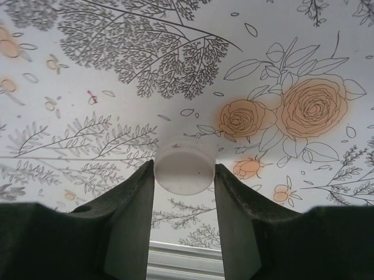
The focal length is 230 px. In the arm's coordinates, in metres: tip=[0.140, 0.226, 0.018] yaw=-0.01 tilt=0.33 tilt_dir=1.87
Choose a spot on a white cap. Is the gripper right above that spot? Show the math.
White cap: pixel (184, 168)
Spot straight below the gripper: (185, 168)
Offset right in the image ≈ 0.000 m
Offset up in the image ≈ 0.006 m
Image right, in the arm's axes = (cos(yaw), sin(yaw)) = (cos(-0.01), sin(-0.01)) = (1.000, -0.010)
Image up, in the arm's axes = (-sin(yaw), cos(yaw)) = (0.010, 1.000)
Move = offset right × image right + offset up × image up = 0.000 × (1.000, -0.010) + 0.006 × (0.010, 1.000) = (0.000, 0.006) m
Target = tip + move = (0.140, 0.226) + (0.000, 0.006) = (0.140, 0.232) m
Distance to move = √(0.000² + 0.006²) = 0.006 m
Lined up (within 0.02 m)? 0.006 < 0.02, so yes
